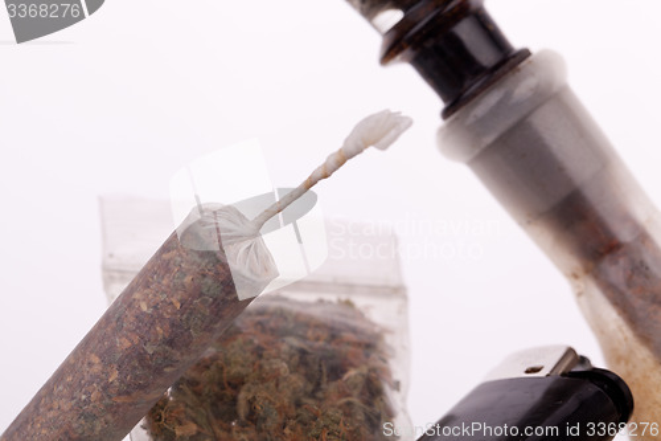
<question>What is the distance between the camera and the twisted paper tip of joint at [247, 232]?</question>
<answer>The depth is 15.3 cm.</answer>
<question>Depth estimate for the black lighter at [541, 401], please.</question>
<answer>Somewhere near 17.0 cm.</answer>
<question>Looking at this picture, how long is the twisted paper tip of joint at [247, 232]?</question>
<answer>Roughly 3.1 cm at its longest.</answer>
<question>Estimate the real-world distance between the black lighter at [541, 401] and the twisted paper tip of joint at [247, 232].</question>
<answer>Straight line: 5.4 cm.</answer>
